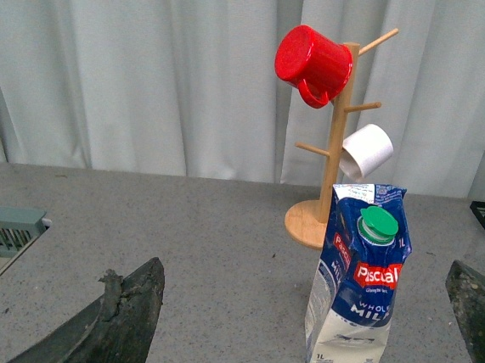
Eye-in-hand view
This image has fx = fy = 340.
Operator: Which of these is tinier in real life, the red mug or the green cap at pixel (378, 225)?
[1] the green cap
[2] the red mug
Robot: [1]
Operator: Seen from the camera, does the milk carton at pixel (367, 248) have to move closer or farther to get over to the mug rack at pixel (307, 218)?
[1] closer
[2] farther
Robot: [2]
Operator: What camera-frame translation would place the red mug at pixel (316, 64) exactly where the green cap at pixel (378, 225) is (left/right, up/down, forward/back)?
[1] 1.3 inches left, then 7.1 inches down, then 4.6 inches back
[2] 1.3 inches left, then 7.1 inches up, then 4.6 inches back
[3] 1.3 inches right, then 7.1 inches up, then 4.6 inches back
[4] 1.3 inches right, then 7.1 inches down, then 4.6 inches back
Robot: [4]
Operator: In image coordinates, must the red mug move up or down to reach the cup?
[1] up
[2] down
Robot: [2]
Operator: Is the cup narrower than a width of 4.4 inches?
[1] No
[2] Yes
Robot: [2]
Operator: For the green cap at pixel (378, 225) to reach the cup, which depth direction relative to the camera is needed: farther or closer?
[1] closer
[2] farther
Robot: [2]
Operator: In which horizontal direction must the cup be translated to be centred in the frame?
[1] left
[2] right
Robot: [1]
